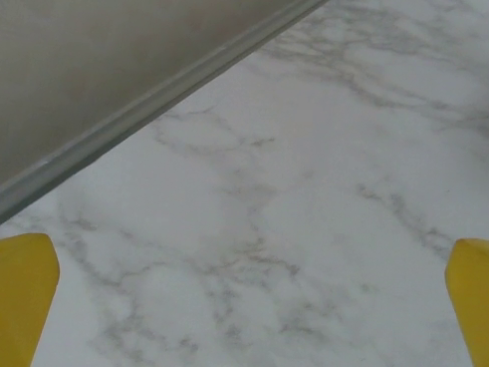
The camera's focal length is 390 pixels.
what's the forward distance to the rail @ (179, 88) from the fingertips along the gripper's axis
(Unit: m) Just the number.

0.22

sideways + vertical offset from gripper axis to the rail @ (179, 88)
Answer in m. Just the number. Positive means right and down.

(-0.06, 0.05)

